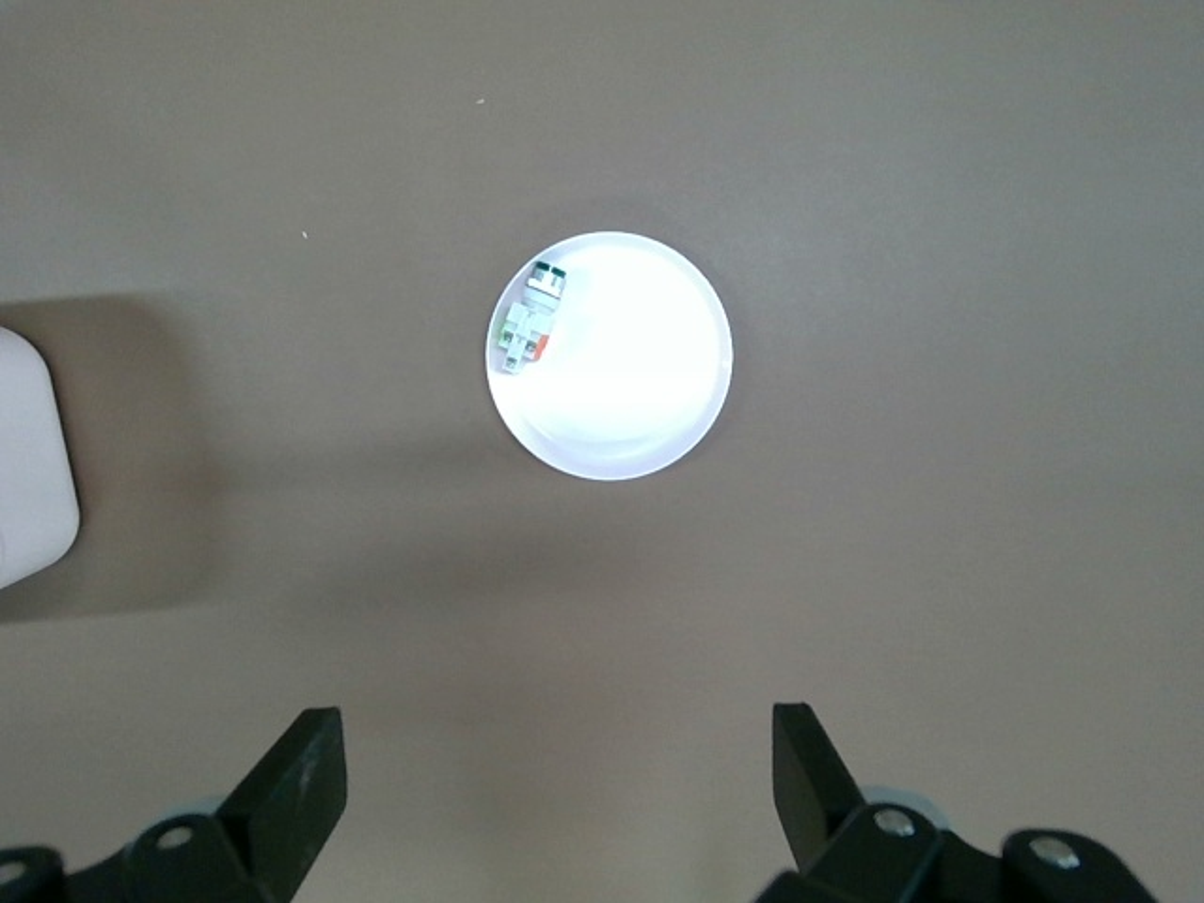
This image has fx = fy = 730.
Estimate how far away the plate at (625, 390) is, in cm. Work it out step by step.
Real size ≈ 18.6 cm
Opposite edges: (608, 232), (608, 478)
Size in pixels = 478 - 232 = 246 px
Distance = focal length × real size / size in pixels = 730 × 18.6 / 246 = 55.2 cm
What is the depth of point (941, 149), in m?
0.534
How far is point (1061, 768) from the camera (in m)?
0.604
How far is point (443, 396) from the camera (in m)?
0.573
